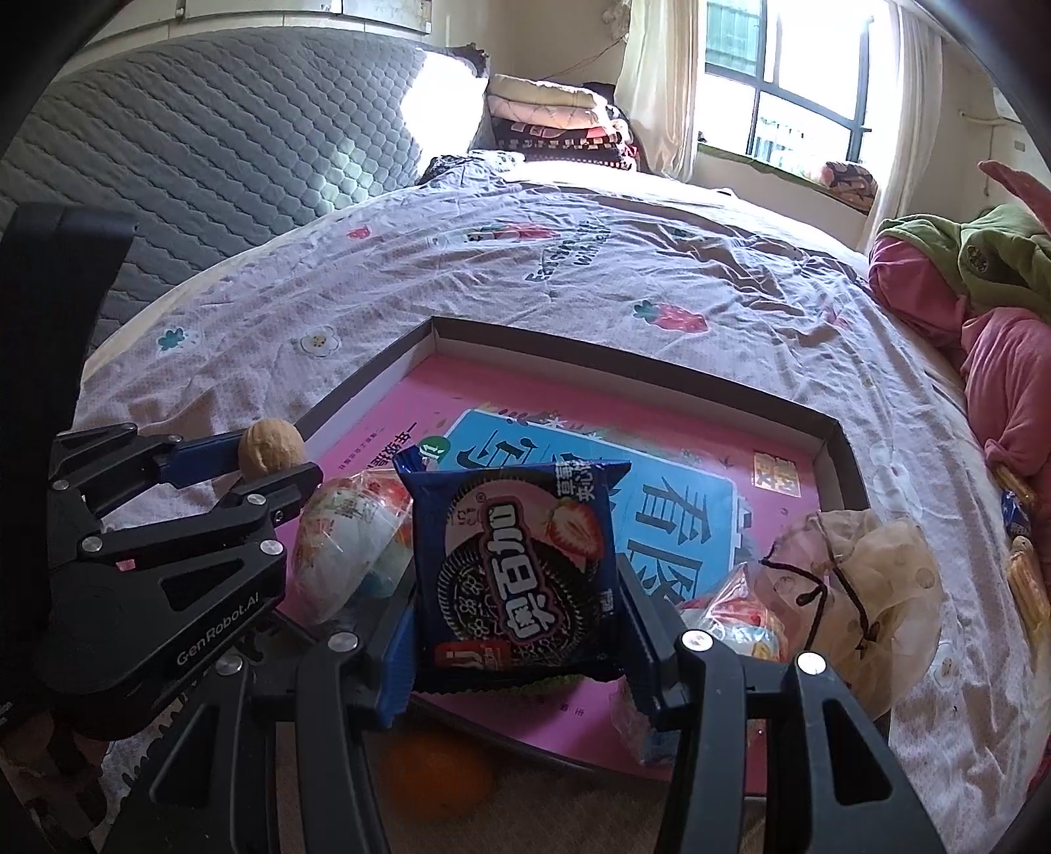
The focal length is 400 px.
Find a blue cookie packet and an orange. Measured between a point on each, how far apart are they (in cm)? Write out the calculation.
Blue cookie packet: pixel (516, 556), depth ≈ 9.6 cm
Orange: pixel (435, 775), depth ≈ 9.1 cm
Gap across the image ≈ 7.4 cm
Depth gap = 9.6 - 9.1 = 0.5 cm
Distance = √(gap across the image² + depth gap²) = √(7.4² + 0.5²) = 7.4 cm
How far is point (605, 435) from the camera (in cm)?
23.5
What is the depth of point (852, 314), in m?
0.41
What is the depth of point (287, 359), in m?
0.28
